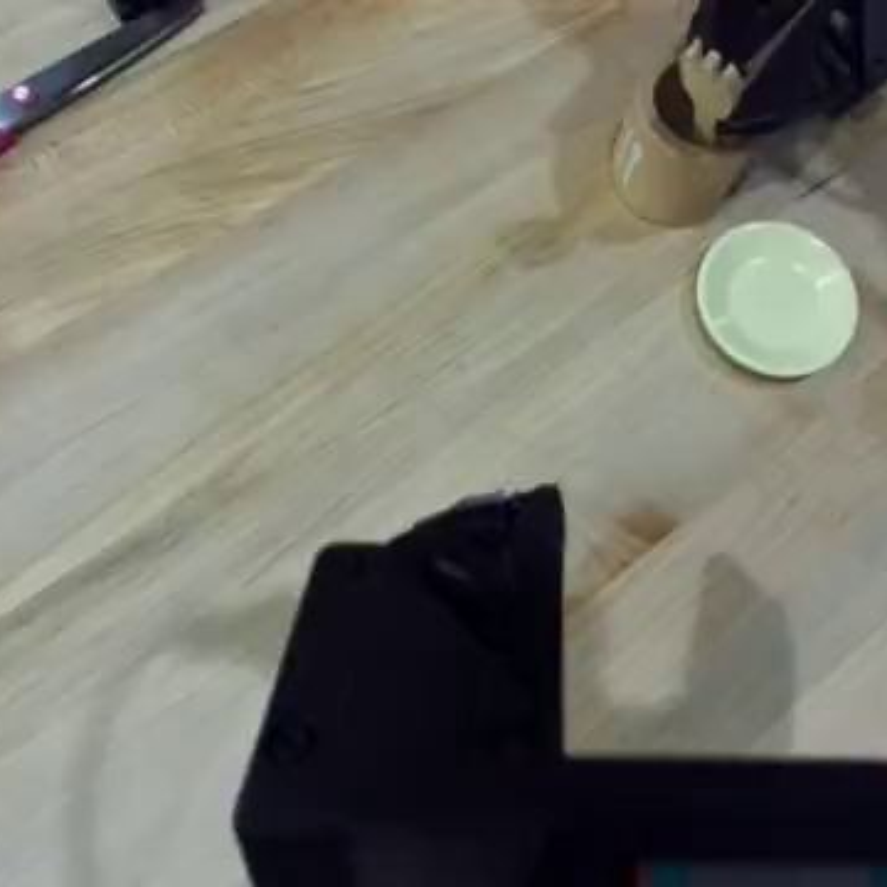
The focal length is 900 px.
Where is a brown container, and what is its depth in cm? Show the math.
Pixel: (676, 176)
Endpoints: (628, 112), (713, 208)
Size in pixels = sqrt((713 - 628)**2 + (208 - 112)**2) = 128 px
Actual size ~ 6.0 cm
Distance = focal length * actual size / size in pixels = 900 * 6.0 / 128 = 42.2 cm
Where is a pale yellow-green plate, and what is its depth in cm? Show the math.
Pixel: (774, 284)
Endpoints: (717, 240), (836, 359)
Size in pixels = sqrt((836 - 717)**2 + (359 - 240)**2) = 168 px
Actual size ~ 7.9 cm
Distance = focal length * actual size / size in pixels = 900 * 7.9 / 168 = 42.3 cm
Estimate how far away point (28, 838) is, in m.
0.331
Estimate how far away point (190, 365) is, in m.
0.384
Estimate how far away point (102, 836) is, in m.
0.335
